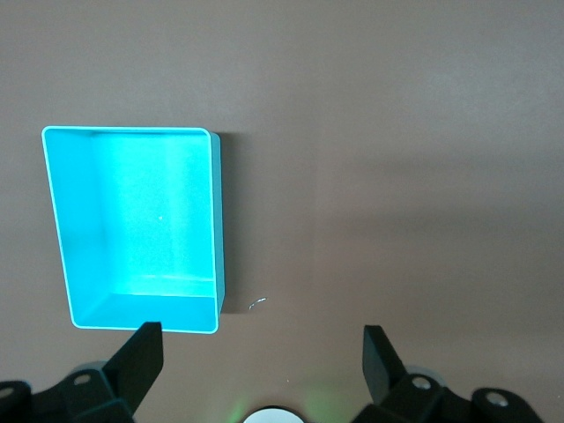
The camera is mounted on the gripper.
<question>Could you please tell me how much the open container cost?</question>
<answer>I'm sorry, but the photo can't tell me what the container cost.</answer>
<question>Is point (140, 357) further back in the scene than the bin seen at (57, 221)?</question>
<answer>No.</answer>
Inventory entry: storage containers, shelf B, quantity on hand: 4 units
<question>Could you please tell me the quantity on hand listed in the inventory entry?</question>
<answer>The quantity on hand is listed as 4 units.</answer>
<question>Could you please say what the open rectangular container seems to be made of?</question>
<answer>Plastic, it seems.</answer>
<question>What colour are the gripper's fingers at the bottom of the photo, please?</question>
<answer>The gripper's fingers are black.</answer>
<question>Estimate the distance between the camera and point (360, 312). (in mm) Just the number.</question>
<answer>642</answer>
<question>whats closer to the camera point (89, 325) or point (267, 338)</question>
<answer>point (89, 325)</answer>
<question>Range to point (537, 381) (mm)? Just the number.</question>
<answer>670</answer>
